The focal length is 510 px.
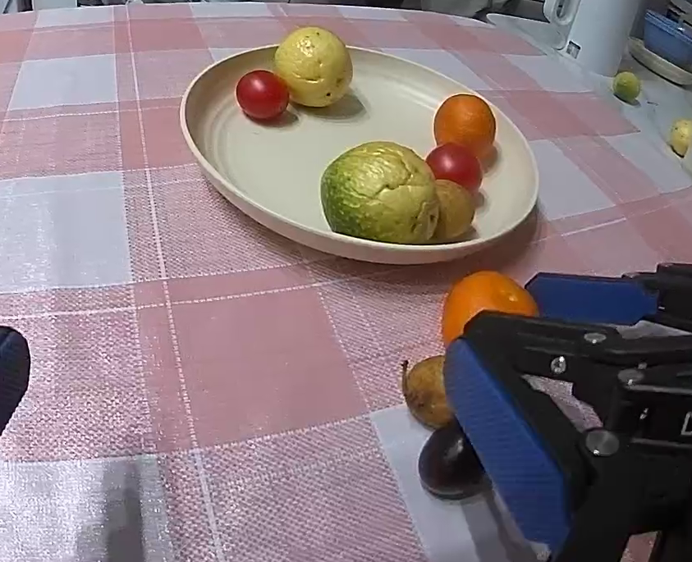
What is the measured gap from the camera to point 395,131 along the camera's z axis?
30.0cm

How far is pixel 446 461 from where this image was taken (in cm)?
14.7

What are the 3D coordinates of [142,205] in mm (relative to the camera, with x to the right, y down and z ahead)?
(-93, -34, 218)

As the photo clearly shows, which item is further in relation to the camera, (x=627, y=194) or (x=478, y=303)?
(x=627, y=194)

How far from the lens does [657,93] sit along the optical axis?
2.657 feet

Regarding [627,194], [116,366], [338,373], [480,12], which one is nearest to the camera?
[116,366]

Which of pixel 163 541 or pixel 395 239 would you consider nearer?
pixel 163 541

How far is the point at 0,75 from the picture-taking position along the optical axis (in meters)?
0.269

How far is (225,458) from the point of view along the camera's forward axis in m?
0.152

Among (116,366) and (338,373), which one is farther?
(338,373)

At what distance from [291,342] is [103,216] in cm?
10.4

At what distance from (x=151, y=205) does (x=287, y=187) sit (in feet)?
0.219

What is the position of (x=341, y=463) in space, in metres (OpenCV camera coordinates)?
(0.001, 0.061, 0.160)

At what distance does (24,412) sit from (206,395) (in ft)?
0.206

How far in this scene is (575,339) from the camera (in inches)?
5.37

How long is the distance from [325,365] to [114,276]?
0.090 m

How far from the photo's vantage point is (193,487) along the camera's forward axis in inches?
5.61

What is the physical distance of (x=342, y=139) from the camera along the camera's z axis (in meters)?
0.281

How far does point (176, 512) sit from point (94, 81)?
0.276 m

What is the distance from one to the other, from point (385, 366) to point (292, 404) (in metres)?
0.039

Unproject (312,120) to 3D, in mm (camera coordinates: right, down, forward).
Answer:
(-19, -95, 288)

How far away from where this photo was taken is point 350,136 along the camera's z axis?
286 millimetres

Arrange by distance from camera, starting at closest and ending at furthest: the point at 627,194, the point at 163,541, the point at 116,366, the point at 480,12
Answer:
the point at 163,541, the point at 116,366, the point at 627,194, the point at 480,12
